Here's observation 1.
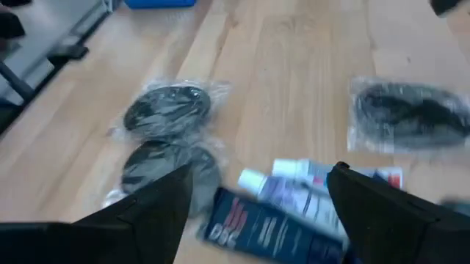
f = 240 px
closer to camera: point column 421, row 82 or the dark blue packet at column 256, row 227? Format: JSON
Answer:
{"value": "dark blue packet at column 256, row 227"}
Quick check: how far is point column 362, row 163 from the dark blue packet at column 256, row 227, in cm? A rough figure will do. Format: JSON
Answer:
{"value_cm": 11}
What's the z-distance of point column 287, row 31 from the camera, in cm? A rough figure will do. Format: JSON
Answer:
{"value_cm": 32}
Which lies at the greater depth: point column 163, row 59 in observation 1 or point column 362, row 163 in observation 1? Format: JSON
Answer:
{"value": "point column 163, row 59 in observation 1"}
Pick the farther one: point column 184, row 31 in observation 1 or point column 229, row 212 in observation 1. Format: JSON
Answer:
{"value": "point column 184, row 31 in observation 1"}
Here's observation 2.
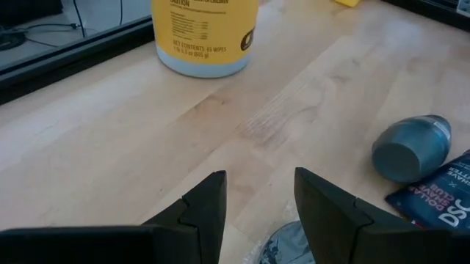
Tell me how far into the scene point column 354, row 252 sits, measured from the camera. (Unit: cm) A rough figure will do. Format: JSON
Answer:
{"value_cm": 6}
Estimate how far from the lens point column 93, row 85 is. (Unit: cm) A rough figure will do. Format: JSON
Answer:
{"value_cm": 23}
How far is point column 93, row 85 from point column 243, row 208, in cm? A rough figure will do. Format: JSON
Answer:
{"value_cm": 19}
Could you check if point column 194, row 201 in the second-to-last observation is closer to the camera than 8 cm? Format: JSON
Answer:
{"value": false}
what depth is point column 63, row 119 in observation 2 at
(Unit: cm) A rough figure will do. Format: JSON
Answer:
{"value_cm": 20}
